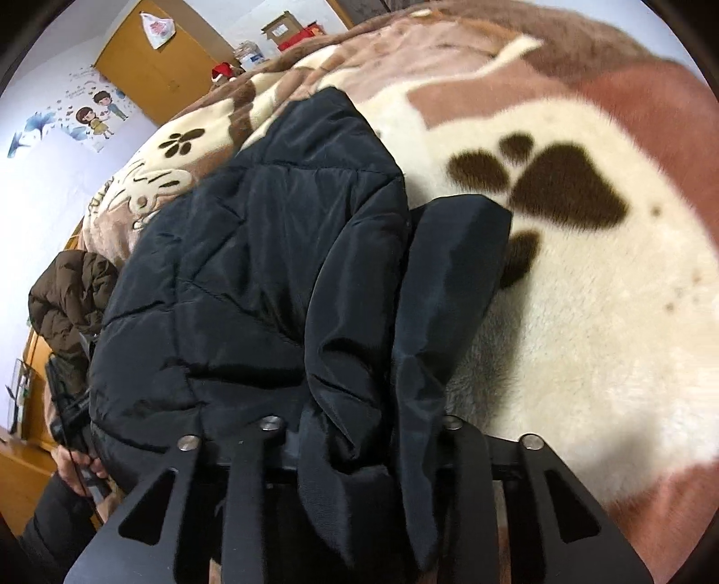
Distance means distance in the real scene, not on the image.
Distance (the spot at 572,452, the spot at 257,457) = 12.3 cm.
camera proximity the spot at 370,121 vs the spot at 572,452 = The spot at 572,452.
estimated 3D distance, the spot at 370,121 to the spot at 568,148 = 22.0 cm.
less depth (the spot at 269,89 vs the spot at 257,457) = The spot at 257,457.
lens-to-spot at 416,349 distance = 8.5 cm.
